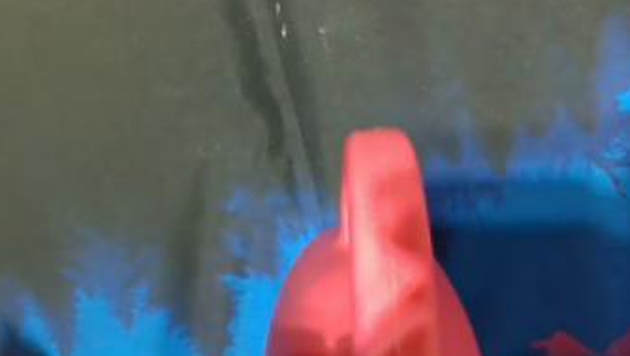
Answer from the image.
Q1. Point 47,57 is how far from the camera in centimeters? Leave out the unit.
A1. 43.9

Q2. What's the camera's distance to point 523,162 in centimeters? Leave out the unit.
A2. 44.2

Q3. How far back from the lens is point 587,200 in centimeters? Leave out the unit.
A3. 44.3

Q4. What's the depth of point 130,12 in this frame in centimeters? Leave out the unit.
A4. 43.5

Q5. Give me the depth of point 153,311. Use centimeters. Leave out the unit.
A5. 45.5

